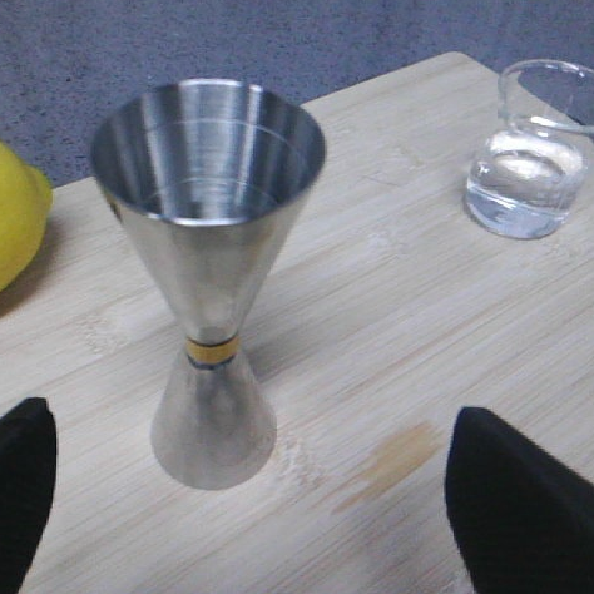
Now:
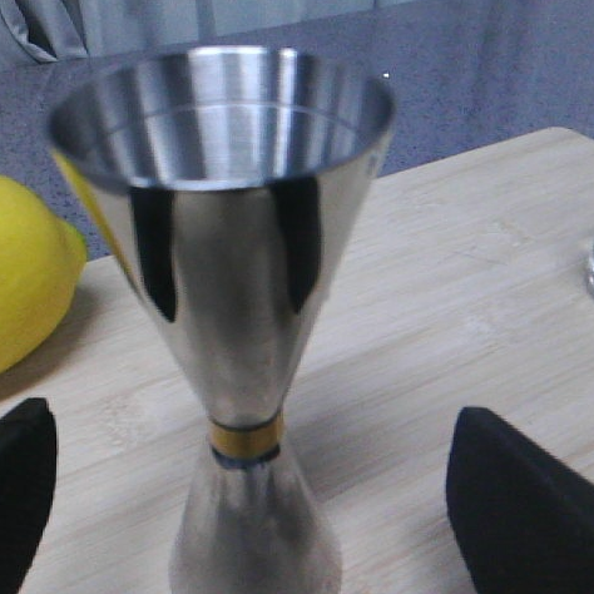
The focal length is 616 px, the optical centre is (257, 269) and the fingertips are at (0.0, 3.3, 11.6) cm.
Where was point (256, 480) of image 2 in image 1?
[219, 376]
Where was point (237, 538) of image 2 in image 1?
[205, 414]
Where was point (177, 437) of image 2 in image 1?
[146, 343]
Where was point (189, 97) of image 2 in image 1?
[179, 114]
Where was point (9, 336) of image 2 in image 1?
out of view
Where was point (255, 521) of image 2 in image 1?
[218, 403]
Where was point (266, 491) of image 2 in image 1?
[226, 383]
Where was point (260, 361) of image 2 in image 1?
[226, 306]
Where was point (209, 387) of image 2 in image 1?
[190, 322]
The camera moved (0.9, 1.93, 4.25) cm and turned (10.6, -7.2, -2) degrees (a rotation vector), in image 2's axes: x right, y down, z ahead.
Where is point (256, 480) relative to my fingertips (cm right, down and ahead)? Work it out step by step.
Match in image 1: (219, 376)
Lens distortion: small
Corrected for the turn = (219, 376) rotated by (-10.6, 7.2, 2) degrees = (291, 499)
Shift in x = 291 - 256 = 35 px
Pixels from centre = 291 - 257 = 34 px
Depth = (focal length * move right - pixels from centre * move ahead) / shift = (616 * 0.9 - 34 * 4.25) / 35 = (554.4 - 144.5) / 35 = 409.9 / 35 = 11.7 cm
Right of the camera = (x - centre x) * depth / focal length = (256 - 257) * 11.7 / 616 = 0.0 cm
Down from the camera = (y - centre y) * depth / focal length = (480 - 269) * 11.7 / 616 = 4.0 cm
From the fingertips = (right, down, depth) - fingertips = (0.0, 4.0, 11.7) - (0.0, 3.3, 11.6) = (0.0, 0.7, 0.1) cm
If I closed now, would that point be between the fingertips? yes
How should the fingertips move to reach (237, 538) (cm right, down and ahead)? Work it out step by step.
Match in image 1: (205, 414)
Lens distortion: small
Corrected for the turn = (205, 414) rotated by (-10.6, 7.2, 2) degrees = (275, 540)
Shift in x = 275 - 237 = 38 px
Pixels from centre = 275 - 257 = 18 px
Depth = (focal length * move right - pixels from centre * move ahead) / shift = (616 * 0.9 - 18 * 4.25) / 38 = (554.4 - 76.5) / 38 = 477.9 / 38 = 12.6 cm
Right of the camera = (x - centre x) * depth / focal length = (237 - 257) * 12.6 / 616 = -0.4 cm
Down from the camera = (y - centre y) * depth / focal length = (538 - 269) * 12.6 / 616 = 5.5 cm
From the fingertips = (right, down, depth) - fingertips = (-0.4, 5.5, 12.6) - (0.0, 3.3, 11.6) = (-0.4, 2.2, 1.0) cm
If I closed now, would that point be between the fingertips? no
